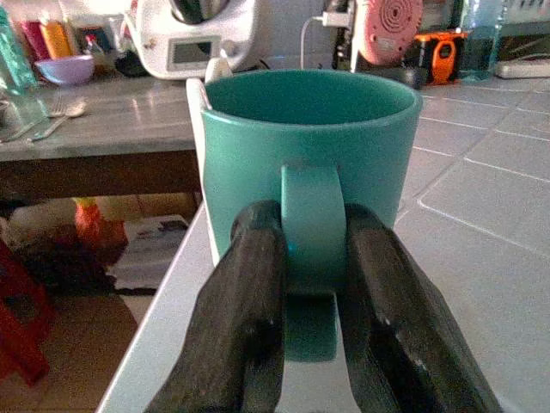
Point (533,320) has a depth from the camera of 16.6cm.
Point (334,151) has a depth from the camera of 9.3cm.
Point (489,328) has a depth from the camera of 16.3cm.
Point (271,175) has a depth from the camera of 9.6cm.
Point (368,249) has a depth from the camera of 7.0cm.
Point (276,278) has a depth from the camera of 6.5cm.
